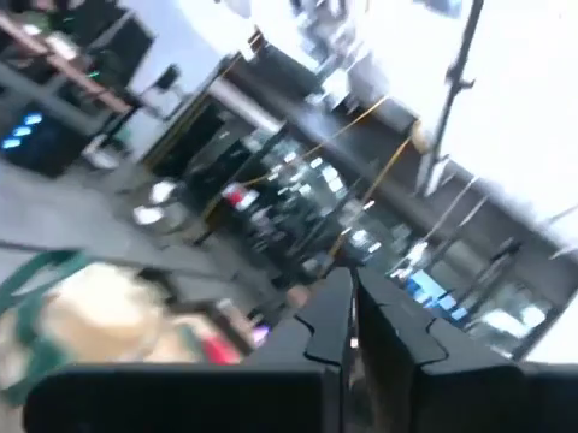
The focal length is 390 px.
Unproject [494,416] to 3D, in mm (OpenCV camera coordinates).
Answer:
(21, 20, 37)

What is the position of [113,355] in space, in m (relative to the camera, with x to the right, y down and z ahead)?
(-0.129, 0.103, 0.297)

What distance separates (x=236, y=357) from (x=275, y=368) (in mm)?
889

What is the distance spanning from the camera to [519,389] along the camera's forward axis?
3.4 centimetres

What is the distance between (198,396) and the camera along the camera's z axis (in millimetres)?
36

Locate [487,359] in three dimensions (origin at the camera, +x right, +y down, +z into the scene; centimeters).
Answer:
(2.9, 2.1, 5.4)

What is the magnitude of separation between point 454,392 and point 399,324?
0.02 meters

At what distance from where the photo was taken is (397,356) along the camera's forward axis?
67 millimetres

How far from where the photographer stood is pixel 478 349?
2.37 inches

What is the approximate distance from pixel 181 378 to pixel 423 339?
0.141 feet

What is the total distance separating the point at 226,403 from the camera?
0.118ft

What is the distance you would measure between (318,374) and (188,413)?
0.042 ft

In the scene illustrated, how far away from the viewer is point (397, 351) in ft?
0.22

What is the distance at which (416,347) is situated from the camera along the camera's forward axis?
0.06 metres

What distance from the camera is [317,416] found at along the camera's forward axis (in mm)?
36

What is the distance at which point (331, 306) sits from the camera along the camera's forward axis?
79 mm
